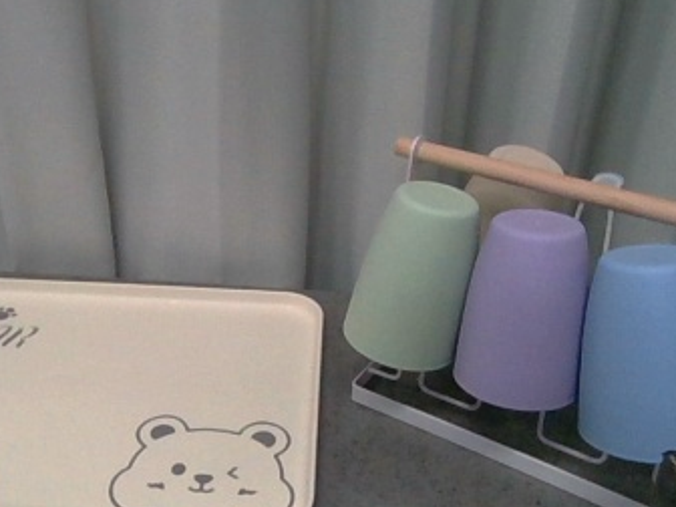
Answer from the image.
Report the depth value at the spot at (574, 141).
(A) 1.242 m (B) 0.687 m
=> (B) 0.687 m
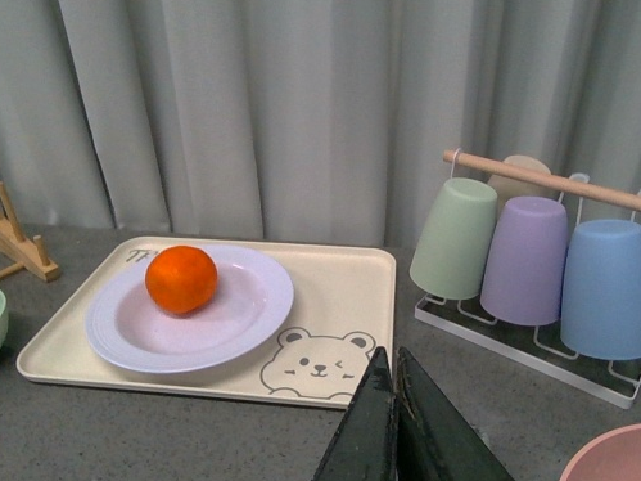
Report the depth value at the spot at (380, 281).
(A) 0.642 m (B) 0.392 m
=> (A) 0.642 m
